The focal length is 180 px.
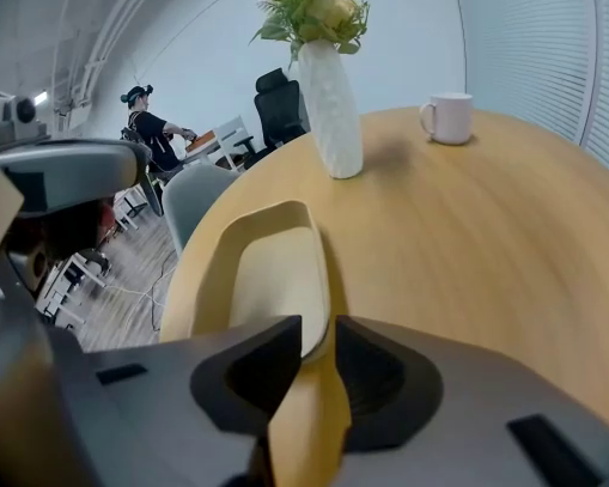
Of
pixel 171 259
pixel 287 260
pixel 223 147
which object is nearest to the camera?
pixel 287 260

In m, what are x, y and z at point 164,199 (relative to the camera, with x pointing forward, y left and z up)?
(0.543, 0.499, 0.145)

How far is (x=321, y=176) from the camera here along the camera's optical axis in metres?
0.312

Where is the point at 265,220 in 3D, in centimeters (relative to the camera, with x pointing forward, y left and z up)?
(22.3, 5.0, 2.8)

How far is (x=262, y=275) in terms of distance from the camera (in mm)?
205

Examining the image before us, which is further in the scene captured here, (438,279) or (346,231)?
(346,231)

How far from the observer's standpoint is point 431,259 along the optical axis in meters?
0.149

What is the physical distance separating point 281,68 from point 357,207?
1.898 meters

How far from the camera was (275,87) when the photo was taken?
1.363m

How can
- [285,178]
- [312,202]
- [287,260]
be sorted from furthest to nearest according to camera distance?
[285,178], [312,202], [287,260]

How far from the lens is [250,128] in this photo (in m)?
1.873

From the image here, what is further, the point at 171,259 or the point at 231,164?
the point at 171,259

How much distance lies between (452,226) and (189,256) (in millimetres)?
381

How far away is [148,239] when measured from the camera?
90.76 inches

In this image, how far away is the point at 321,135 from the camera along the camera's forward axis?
23.0 centimetres

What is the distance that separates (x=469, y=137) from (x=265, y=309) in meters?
0.455

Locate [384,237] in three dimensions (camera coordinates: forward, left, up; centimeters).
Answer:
(18.4, -8.6, 0.6)

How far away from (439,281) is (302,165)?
0.337 metres

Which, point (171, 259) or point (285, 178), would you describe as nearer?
point (285, 178)

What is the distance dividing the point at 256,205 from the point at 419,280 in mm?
279

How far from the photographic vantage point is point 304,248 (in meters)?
0.209

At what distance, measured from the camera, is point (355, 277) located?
16.7 cm

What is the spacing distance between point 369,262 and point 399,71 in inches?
71.08
